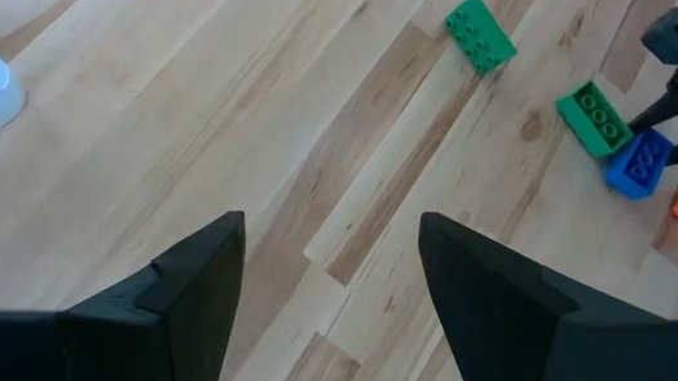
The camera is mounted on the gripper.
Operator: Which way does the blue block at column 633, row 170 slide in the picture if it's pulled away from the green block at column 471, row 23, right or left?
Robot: Right
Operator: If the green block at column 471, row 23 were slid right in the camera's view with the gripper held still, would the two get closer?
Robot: No
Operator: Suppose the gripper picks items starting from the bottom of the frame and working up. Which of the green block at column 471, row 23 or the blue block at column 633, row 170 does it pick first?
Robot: The blue block
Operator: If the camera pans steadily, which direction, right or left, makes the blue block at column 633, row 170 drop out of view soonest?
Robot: Left
